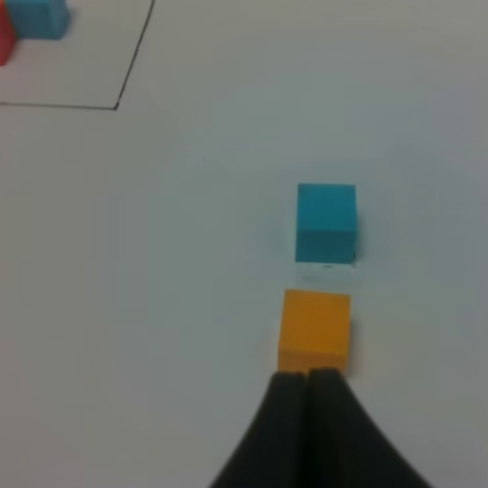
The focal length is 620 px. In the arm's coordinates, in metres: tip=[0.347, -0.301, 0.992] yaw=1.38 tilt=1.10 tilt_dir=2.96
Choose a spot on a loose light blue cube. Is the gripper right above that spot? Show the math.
Loose light blue cube: pixel (325, 222)
Going straight down, the gripper lands: below the picture
Offset right in the picture ≈ 0.033 m
Offset up in the picture ≈ 0.219 m
Picture right, in the arm's axes = (cos(yaw), sin(yaw)) = (cos(1.38), sin(1.38)) = (0.190, 0.982)
Picture up, in the arm's axes = (-sin(yaw), cos(yaw)) = (-0.982, 0.190)
Move = offset right · picture right + offset up · picture up = 0.033 · (0.190, 0.982) + 0.219 · (-0.982, 0.190) = (-0.209, 0.074) m
New position = tip + move = (0.347, -0.301) + (-0.209, 0.074) = (0.138, -0.227) m
Distance to move = √((-0.209)² + 0.074²) = 0.222 m
Lined up (within 0.02 m)? 0.222 ≥ 0.02, so no
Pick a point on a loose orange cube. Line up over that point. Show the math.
Loose orange cube: pixel (314, 329)
Going straight down, the gripper lands: below the picture
Offset right in the picture ≈ 0.021 m
Offset up in the picture ≈ 0.140 m
Picture right, in the arm's axes = (cos(yaw), sin(yaw)) = (cos(1.38), sin(1.38)) = (0.190, 0.982)
Picture up, in the arm's axes = (-sin(yaw), cos(yaw)) = (-0.982, 0.190)
Move = offset right · picture right + offset up · picture up = 0.021 · (0.190, 0.982) + 0.140 · (-0.982, 0.190) = (-0.133, 0.047) m
New position = tip + move = (0.347, -0.301) + (-0.133, 0.047) = (0.214, -0.254) m
Distance to move = √((-0.133)² + 0.047²) = 0.141 m
Lined up already (within 0.02 m)? 0.141 ≥ 0.02, so no
